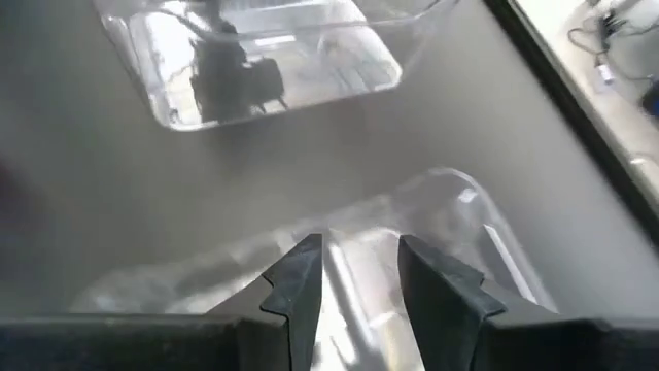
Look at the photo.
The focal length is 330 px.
**Is pixel 519,35 located more distant from the camera compared to pixel 459,120?**
Yes.

**Now determine: pixel 545,182 or pixel 409,334, which is farther from the camera?**
Pixel 545,182, by depth.

**From this vantage point, how far off is pixel 394,260?**
309mm.

**Estimate the true distance between pixel 519,35 and pixel 394,260.**
~398mm

